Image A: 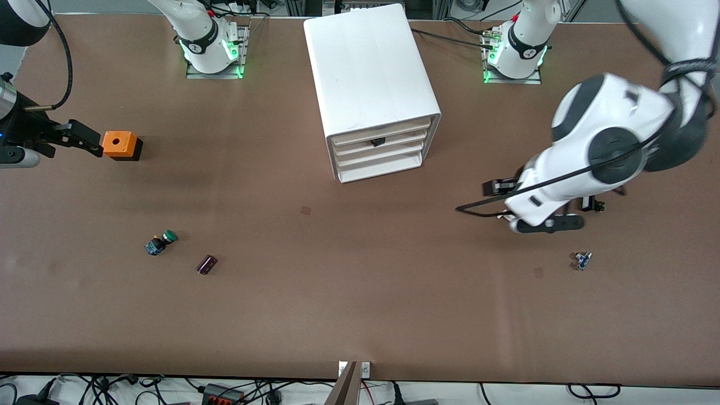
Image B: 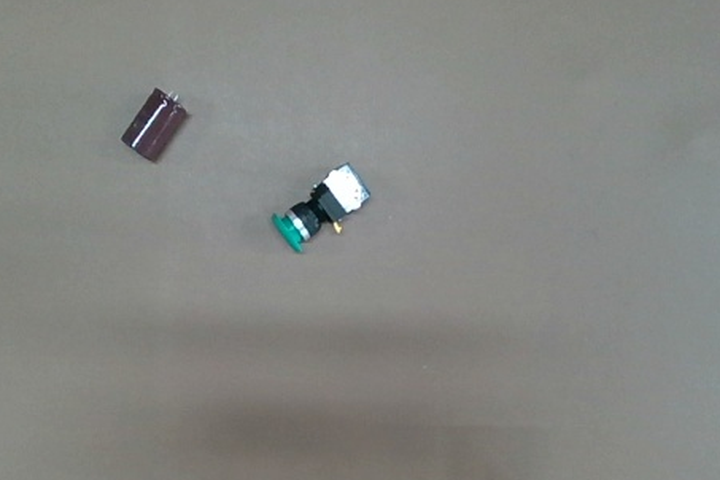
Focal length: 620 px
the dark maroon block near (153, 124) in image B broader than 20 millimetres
yes
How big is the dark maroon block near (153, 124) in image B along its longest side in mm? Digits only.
53
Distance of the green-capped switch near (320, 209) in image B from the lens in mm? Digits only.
502
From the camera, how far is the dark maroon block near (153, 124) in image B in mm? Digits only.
493
